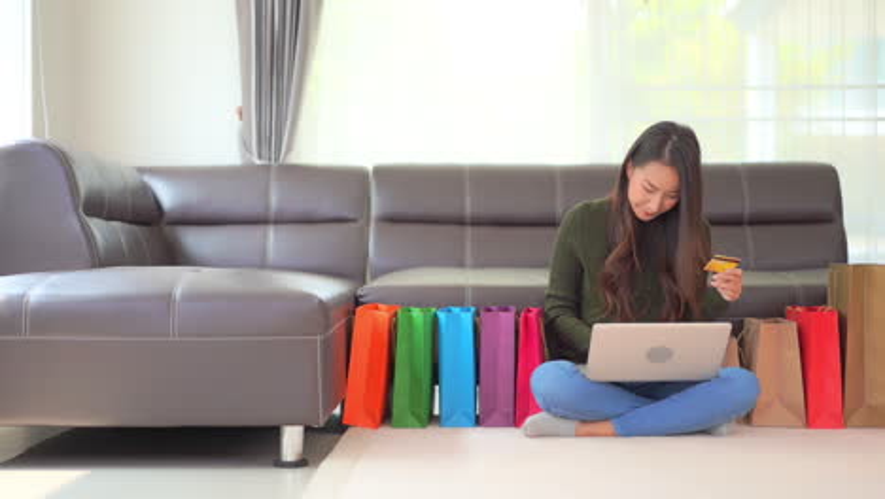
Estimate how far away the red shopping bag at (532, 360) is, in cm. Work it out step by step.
Opposite edges: (526, 307), (523, 423)
Actual size ≈ 34.8 cm
Size in the image = √((526 - 523)² + (423 - 307)²) = 116 px
Focal length ≈ 950 px
Distance from the camera = focal length × actual size / size in the image = 950 × 34.8 / 116 = 285.0 cm
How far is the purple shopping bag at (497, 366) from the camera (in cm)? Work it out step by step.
Opposite edges: (497, 306), (497, 426)
Actual size ≈ 36.0 cm
Size in the image = 426 - 306 = 120 px
Distance from the camera = focal length × actual size / size in the image = 950 × 36.0 / 120 = 285.0 cm
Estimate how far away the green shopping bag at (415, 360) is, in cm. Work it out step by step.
Opposite edges: (417, 307), (410, 427)
Actual size ≈ 35.9 cm
Size in the image = √((417 - 410)² + (427 - 307)²) = 120 px
Distance from the camera = focal length × actual size / size in the image = 950 × 35.9 / 120 = 284.2 cm
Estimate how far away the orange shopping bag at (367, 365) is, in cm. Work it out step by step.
Opposite edges: (376, 302), (361, 427)
Actual size ≈ 37.0 cm
Size in the image = √((376 - 361)² + (427 - 302)²) = 126 px
Distance from the camera = focal length × actual size / size in the image = 950 × 37.0 / 126 = 279.0 cm
